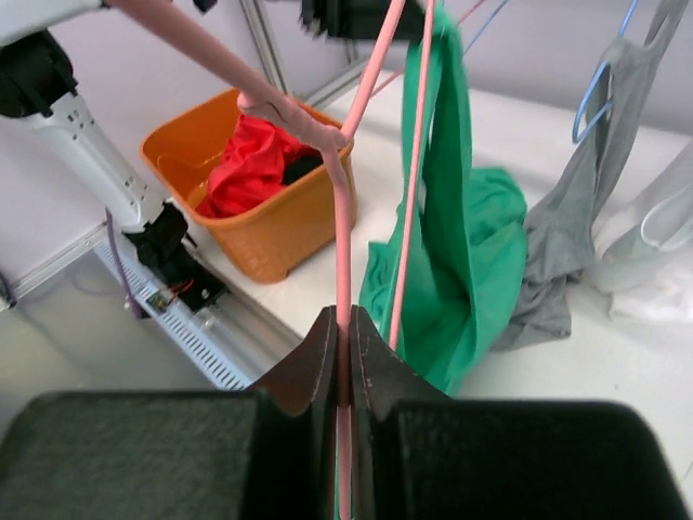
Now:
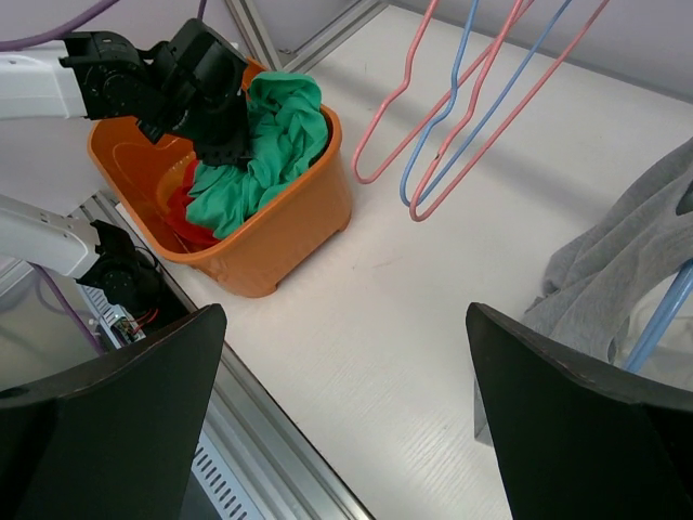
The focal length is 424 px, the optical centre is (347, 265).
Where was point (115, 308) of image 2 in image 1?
[150, 285]
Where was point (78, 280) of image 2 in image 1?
[136, 237]
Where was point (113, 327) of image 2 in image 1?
[147, 301]
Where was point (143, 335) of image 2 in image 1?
[177, 304]
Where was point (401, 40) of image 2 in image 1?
[391, 90]
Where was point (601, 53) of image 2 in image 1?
[546, 90]
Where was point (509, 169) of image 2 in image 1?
[486, 166]
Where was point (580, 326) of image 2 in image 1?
[554, 220]
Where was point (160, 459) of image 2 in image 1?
on the gripper
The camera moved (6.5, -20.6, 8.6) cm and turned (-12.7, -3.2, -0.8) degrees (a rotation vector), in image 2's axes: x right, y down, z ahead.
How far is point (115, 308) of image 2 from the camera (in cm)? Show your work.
In image 1: (150, 285)
Lens distortion: small
Corrected for the turn = (150, 285) rotated by (12.7, 3.2, 0.8) degrees = (176, 188)
Shift in y = 188 - 308 = -120 px
Pixels from centre = 188 - 265 = -77 px
Depth = (focal length * move down - pixels from centre * move ahead) / shift = (424 * (-20.6) - (-77) * 8.6) / (-120) = (-8734.4 - (-662.2)) / (-120) = -8072.2 / (-120) = 67.3 cm
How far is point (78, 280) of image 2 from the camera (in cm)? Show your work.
In image 1: (136, 237)
Lens distortion: small
Corrected for the turn = (136, 237) rotated by (12.7, 3.2, 0.8) degrees = (158, 139)
Shift in y = 139 - 280 = -141 px
Pixels from centre = 139 - 265 = -126 px
Depth = (focal length * move down - pixels from centre * move ahead) / shift = (424 * (-20.6) - (-126) * 8.6) / (-141) = (-8734.4 - (-1083.6)) / (-141) = -7650.8 / (-141) = 54.3 cm
